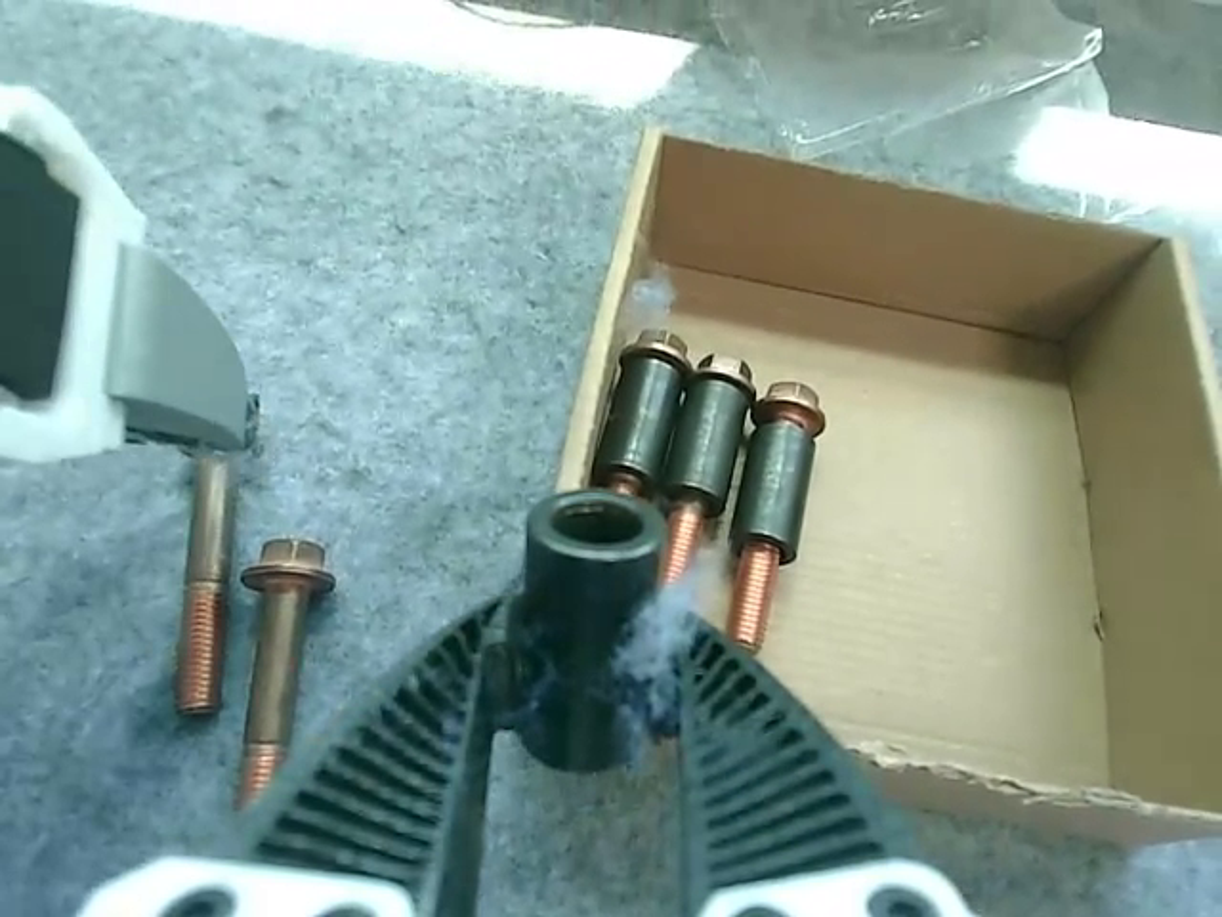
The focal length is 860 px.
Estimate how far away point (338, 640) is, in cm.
20.6
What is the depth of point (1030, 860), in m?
0.20
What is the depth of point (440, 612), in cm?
21.2
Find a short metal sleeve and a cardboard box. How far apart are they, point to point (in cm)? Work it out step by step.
Short metal sleeve: at (774, 488), depth ≈ 22.1 cm
Cardboard box: at (999, 606), depth ≈ 23.1 cm
Gap in the image plane ≈ 6.9 cm
Depth gap = 23.1 - 22.1 = 1.0 cm
Distance = sqrt(gap in the image plane^2 + depth gap^2) = sqrt(6.9^2 + 1.0^2) = 7.0 cm
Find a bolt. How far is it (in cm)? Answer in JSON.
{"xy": [291, 574], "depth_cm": 19.8}
